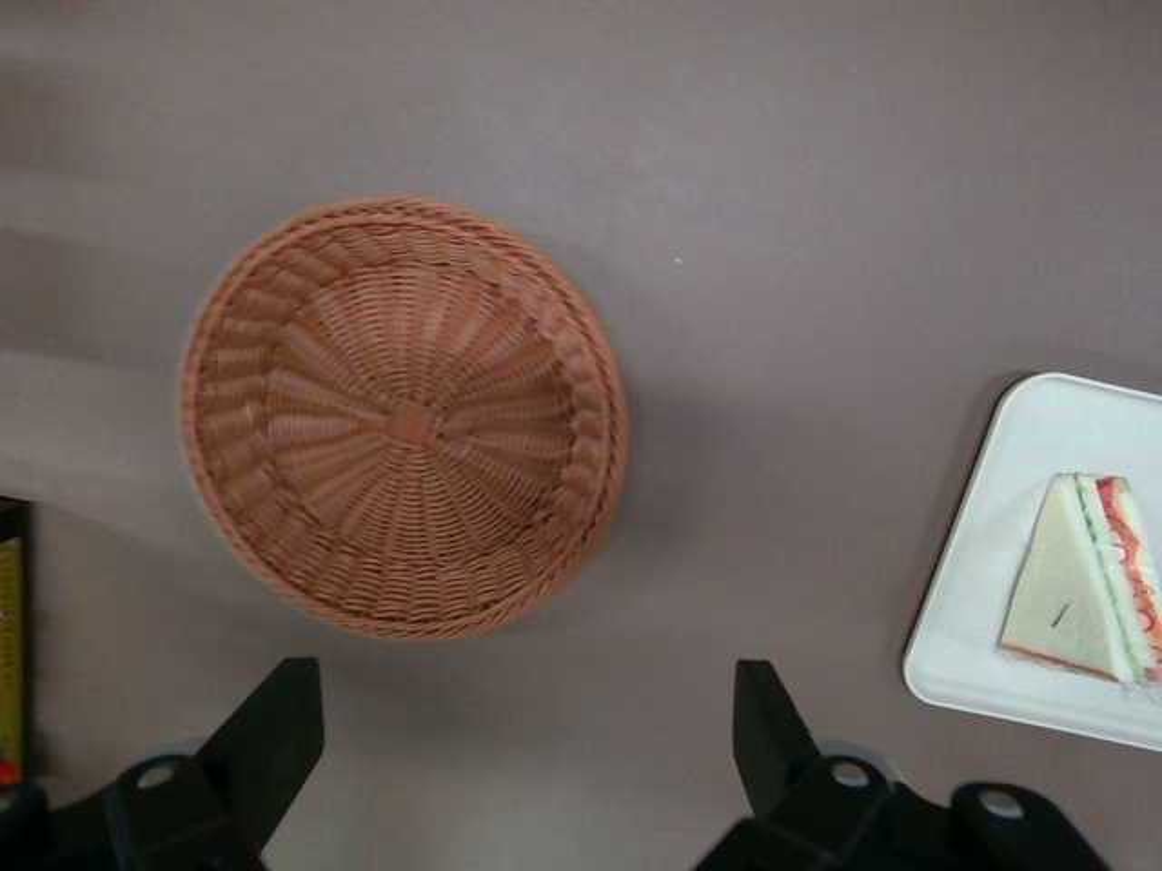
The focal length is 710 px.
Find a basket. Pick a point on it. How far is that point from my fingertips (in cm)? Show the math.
Where the fingertips would meet: pixel (533, 670), depth ≈ 16.3 cm
Basket: pixel (405, 398), depth ≈ 49.1 cm
Ahead = object depth − fingertip depth = 49.1 − 16.3 = 32.8 cm
Right of the fingertips ≈ -11.4 cm
Down from the fingertips ≈ -8.5 cm
Distance = √(ahead² + right² + down²) = √(32.8² + (-11.4)² + (-8.5)²) = 35.7 cm
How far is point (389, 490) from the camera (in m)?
0.507
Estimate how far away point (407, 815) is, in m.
0.591
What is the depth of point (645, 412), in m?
0.502
